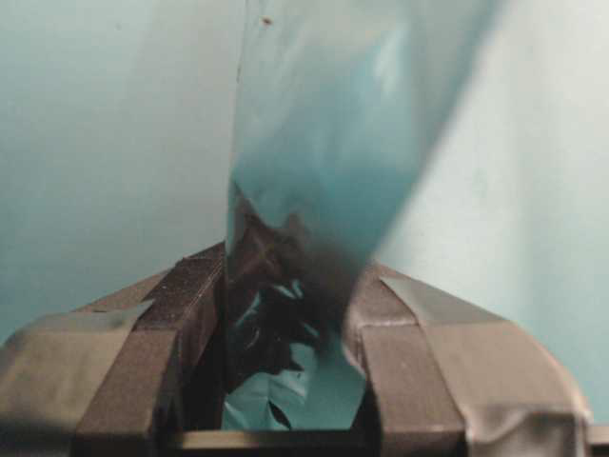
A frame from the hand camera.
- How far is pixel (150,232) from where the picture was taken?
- 159 millimeters
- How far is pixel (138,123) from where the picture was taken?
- 178 millimeters
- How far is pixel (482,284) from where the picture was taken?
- 168 millimeters
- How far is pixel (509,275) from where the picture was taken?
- 171 millimeters
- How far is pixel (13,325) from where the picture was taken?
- 142 millimeters
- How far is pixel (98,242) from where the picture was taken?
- 156 millimeters
